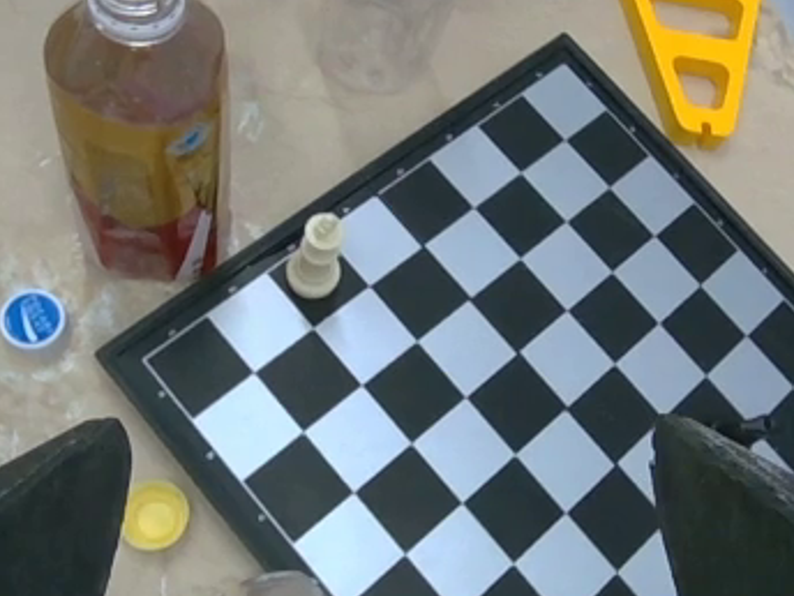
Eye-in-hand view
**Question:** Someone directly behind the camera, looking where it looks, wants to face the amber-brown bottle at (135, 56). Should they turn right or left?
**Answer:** Left

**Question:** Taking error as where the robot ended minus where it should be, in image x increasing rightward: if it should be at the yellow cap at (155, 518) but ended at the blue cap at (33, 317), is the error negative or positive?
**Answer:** Negative

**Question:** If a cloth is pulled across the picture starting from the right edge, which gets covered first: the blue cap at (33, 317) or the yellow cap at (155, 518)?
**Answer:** The yellow cap

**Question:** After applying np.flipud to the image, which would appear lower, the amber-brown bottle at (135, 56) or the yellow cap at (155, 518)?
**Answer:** The amber-brown bottle

